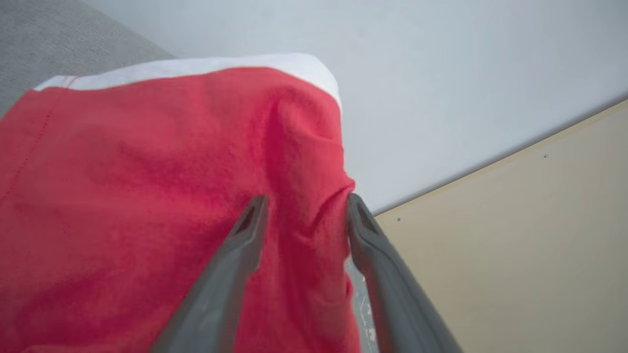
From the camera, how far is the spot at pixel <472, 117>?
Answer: Around 0.500 meters.
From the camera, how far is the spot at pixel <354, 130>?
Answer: Around 0.532 meters.
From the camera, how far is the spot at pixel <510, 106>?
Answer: Around 0.480 meters.
